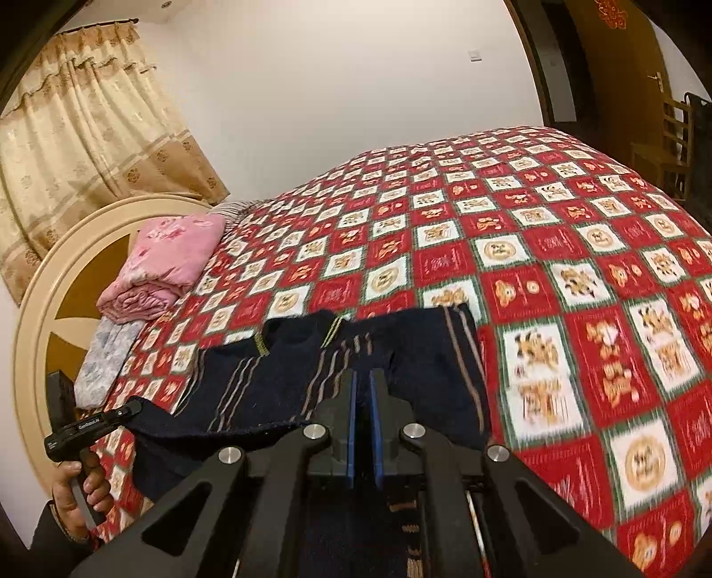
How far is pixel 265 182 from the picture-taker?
177.1cm

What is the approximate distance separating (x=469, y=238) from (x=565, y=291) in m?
0.191

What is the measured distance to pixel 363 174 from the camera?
38.30 inches

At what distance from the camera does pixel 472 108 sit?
1448 millimetres

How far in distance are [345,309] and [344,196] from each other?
1.741 feet

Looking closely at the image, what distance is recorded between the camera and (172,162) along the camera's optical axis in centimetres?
120.4

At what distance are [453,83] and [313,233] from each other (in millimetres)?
1693

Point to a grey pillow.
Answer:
[107, 356]

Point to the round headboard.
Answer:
(36, 311)

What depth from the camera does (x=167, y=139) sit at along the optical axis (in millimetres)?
1104

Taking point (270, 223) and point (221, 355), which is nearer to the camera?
point (221, 355)

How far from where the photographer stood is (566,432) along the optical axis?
177 millimetres

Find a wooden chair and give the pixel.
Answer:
(672,142)

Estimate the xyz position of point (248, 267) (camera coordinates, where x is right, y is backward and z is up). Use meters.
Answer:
(-0.311, -0.726, 0.109)

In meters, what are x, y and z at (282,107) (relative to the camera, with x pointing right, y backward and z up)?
(-0.522, -1.457, 1.364)

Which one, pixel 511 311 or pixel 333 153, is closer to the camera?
pixel 511 311

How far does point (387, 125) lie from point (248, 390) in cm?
188.6

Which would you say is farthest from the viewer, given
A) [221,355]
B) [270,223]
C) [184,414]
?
[270,223]

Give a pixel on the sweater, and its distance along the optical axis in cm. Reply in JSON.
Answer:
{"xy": [289, 374], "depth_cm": 35.3}

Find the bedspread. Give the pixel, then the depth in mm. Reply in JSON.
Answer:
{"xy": [556, 267], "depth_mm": 306}

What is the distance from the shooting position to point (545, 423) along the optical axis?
7.68 inches

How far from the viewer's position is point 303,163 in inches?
68.08
